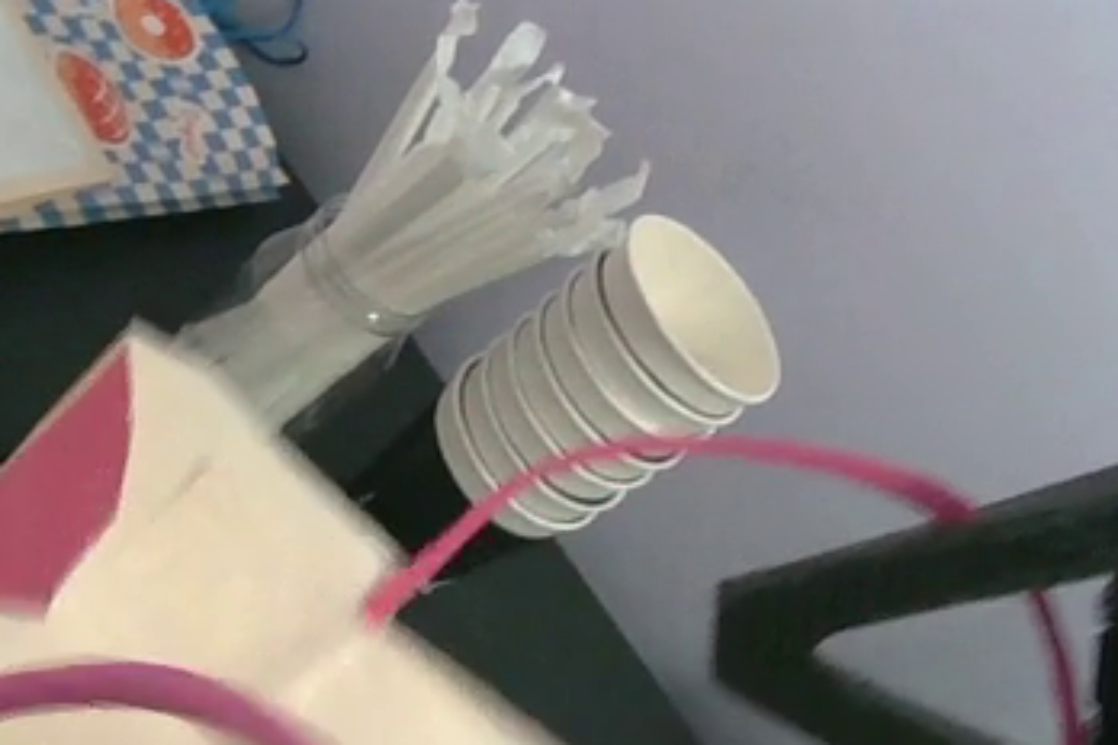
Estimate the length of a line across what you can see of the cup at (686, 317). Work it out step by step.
True span: about 8.1 cm
Opposite edges: (624, 245), (759, 400)
Span in the image = sqrt((759 - 624)^2 + (400 - 245)^2) = 206 px
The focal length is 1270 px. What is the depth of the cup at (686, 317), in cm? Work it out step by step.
Depth = focal length * true span / span in the image = 1270 * 8.1 / 206 = 49.9 cm
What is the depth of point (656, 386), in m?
0.477
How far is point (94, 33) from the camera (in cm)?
61.2
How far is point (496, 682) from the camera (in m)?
0.622
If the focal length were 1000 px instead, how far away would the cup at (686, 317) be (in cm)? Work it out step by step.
Depth = focal length * true span / span in the image = 1000 * 8.1 / 206 = 39.3 cm
